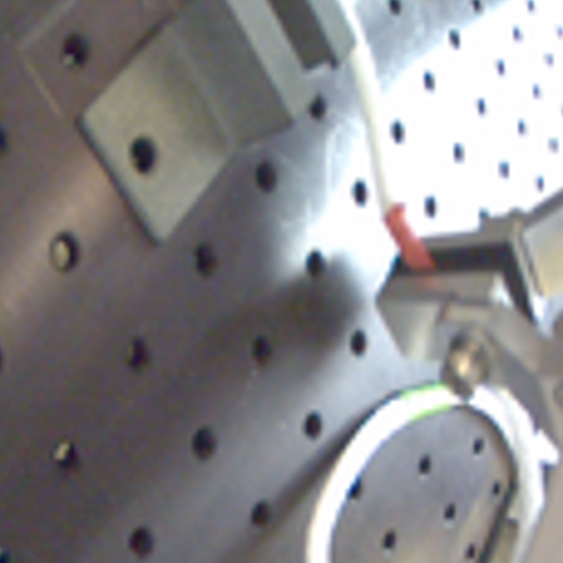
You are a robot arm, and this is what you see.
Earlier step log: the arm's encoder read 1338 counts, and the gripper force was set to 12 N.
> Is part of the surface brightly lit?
Yes, the upper right part of the surface is brightly lit.
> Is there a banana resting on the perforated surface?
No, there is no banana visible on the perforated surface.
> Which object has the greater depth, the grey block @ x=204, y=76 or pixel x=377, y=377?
Looks like pixel x=377, y=377.
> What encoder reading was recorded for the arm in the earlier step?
The recorded encoder reading for the arm was 1338 counts.
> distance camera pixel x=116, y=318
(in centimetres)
It's about 10.9 cm away.
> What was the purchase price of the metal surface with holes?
The purchase price of the metal surface cannot be determined from the photo.
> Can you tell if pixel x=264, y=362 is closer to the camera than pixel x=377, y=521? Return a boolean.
true
